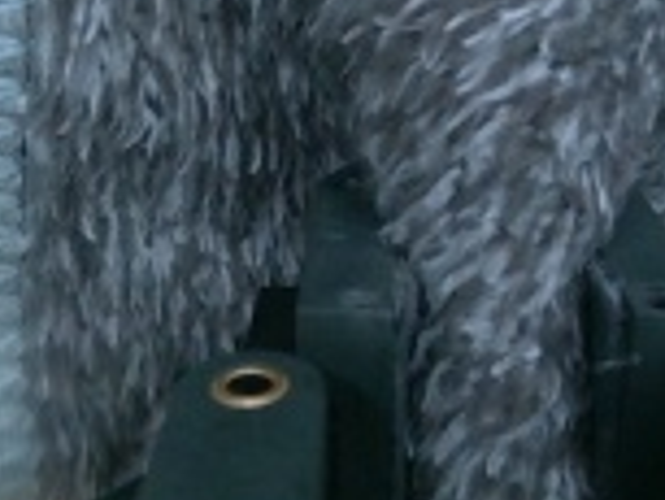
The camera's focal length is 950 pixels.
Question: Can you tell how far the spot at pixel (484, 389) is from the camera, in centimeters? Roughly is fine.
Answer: 8

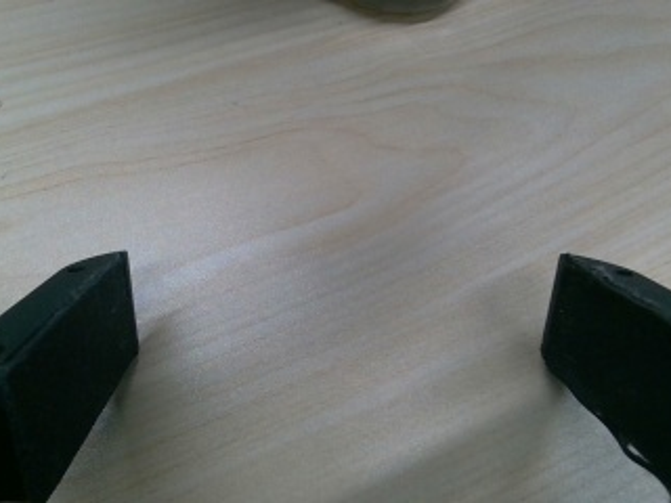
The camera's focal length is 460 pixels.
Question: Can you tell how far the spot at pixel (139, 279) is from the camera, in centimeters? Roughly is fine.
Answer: 10

